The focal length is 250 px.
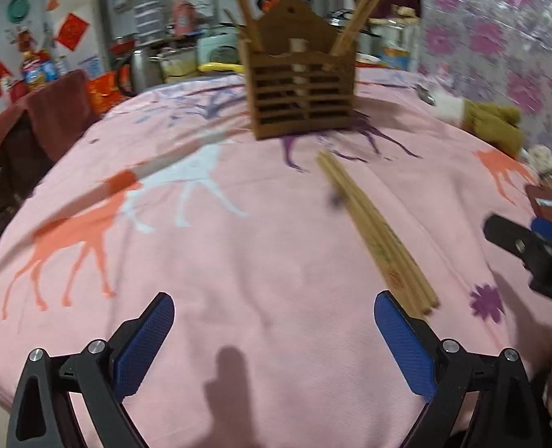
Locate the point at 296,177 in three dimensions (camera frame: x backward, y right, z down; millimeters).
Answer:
(-251, 21, -47)

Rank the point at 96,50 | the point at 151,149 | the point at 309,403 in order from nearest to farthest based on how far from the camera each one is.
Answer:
the point at 309,403
the point at 151,149
the point at 96,50

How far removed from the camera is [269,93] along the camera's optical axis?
0.276 meters

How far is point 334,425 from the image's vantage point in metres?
0.094

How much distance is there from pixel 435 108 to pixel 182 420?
21.25 inches

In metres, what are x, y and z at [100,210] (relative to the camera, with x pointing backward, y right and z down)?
(-0.231, -0.199, -0.015)

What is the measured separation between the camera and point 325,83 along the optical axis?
0.924ft

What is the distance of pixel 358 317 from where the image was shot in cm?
14.0

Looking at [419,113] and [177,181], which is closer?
[177,181]

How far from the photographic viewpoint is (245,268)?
0.173 metres

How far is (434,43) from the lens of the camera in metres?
0.518

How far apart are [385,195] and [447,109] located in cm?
29.4

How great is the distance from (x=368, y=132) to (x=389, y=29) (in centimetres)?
73.2

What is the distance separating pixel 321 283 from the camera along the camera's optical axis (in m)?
0.161

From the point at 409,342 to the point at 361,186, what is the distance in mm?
182

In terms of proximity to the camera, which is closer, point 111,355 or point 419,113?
point 111,355

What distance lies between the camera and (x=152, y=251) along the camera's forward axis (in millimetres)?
187

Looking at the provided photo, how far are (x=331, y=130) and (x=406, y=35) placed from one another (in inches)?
29.42

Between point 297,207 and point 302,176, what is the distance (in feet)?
0.161

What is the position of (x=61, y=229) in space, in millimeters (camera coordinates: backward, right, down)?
(-211, -251, 6)

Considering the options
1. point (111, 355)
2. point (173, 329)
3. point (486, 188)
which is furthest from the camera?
point (486, 188)

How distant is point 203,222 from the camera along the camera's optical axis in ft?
0.683

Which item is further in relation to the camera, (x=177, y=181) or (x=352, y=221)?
(x=177, y=181)
